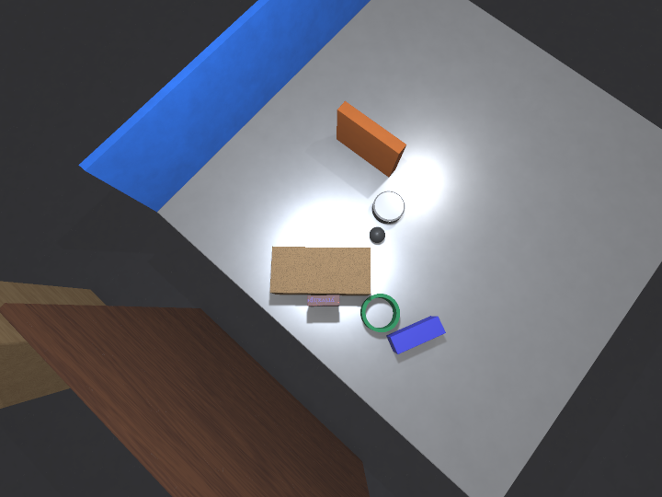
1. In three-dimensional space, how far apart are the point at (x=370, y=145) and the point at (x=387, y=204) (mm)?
159mm
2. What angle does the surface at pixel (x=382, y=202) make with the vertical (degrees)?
90°
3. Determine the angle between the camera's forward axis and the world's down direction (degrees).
11°
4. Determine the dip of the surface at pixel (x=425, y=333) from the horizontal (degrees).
0°
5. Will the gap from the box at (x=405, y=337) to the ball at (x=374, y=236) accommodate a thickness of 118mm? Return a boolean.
true
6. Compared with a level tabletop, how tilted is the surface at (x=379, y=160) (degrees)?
90°
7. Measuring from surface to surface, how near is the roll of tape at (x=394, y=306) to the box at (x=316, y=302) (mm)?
57mm
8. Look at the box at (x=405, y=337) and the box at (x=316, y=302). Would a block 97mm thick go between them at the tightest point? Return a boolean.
true
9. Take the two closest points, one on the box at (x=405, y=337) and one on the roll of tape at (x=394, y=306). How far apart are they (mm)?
13mm
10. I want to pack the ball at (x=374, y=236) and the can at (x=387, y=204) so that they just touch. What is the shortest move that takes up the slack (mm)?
20mm
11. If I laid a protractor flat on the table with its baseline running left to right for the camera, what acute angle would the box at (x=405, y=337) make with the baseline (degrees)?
23°
